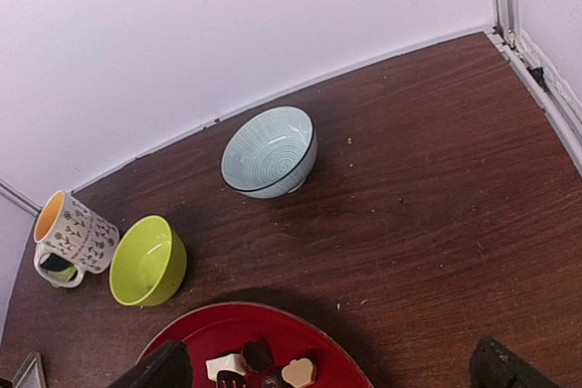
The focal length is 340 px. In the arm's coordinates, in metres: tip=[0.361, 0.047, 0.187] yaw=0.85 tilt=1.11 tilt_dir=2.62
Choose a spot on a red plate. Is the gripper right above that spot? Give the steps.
Red plate: pixel (213, 331)
Going straight down, the gripper lands at: (415, 383)
Error right in the picture: about -0.193 m
Error up in the picture: about 0.057 m
Picture right, in the arm's axes = (cos(yaw), sin(yaw)) = (cos(0.85), sin(0.85)) = (0.660, 0.751)
Picture up, in the arm's axes = (-sin(yaw), cos(yaw)) = (-0.751, 0.660)
Move = error right * picture right + error up * picture up = -0.193 * (0.660, 0.751) + 0.057 * (-0.751, 0.660) = (-0.170, -0.107) m
New position = tip + move = (0.361, 0.047) + (-0.170, -0.107) = (0.191, -0.060) m
Distance to move = sqrt((-0.170)^2 + (-0.107)^2) = 0.201 m
Lined up (within 0.02 m)? 0.201 >= 0.02, so no
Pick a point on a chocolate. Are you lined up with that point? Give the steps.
Chocolate: pixel (255, 353)
Going straight down, the gripper lands at: (415, 383)
Error right in the picture: about -0.133 m
Error up in the picture: about 0.033 m
Picture right, in the arm's axes = (cos(yaw), sin(yaw)) = (cos(0.85), sin(0.85)) = (0.660, 0.751)
Picture up, in the arm's axes = (-sin(yaw), cos(yaw)) = (-0.751, 0.660)
Move = error right * picture right + error up * picture up = -0.133 * (0.660, 0.751) + 0.033 * (-0.751, 0.660) = (-0.113, -0.078) m
New position = tip + move = (0.361, 0.047) + (-0.113, -0.078) = (0.248, -0.031) m
Distance to move = sqrt((-0.113)^2 + (-0.078)^2) = 0.137 m
Lined up (within 0.02 m)? 0.137 >= 0.02, so no
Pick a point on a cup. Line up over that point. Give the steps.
Cup: pixel (70, 232)
Going straight down, the gripper lands at: (415, 383)
Error right in the picture: about -0.410 m
Error up in the picture: about 0.165 m
Picture right, in the arm's axes = (cos(yaw), sin(yaw)) = (cos(0.85), sin(0.85)) = (0.660, 0.751)
Picture up, in the arm's axes = (-sin(yaw), cos(yaw)) = (-0.751, 0.660)
Move = error right * picture right + error up * picture up = -0.410 * (0.660, 0.751) + 0.165 * (-0.751, 0.660) = (-0.395, -0.199) m
New position = tip + move = (0.361, 0.047) + (-0.395, -0.199) = (-0.034, -0.152) m
Distance to move = sqrt((-0.395)^2 + (-0.199)^2) = 0.442 m
Lined up before moving (within 0.02 m)? 0.442 >= 0.02, so no
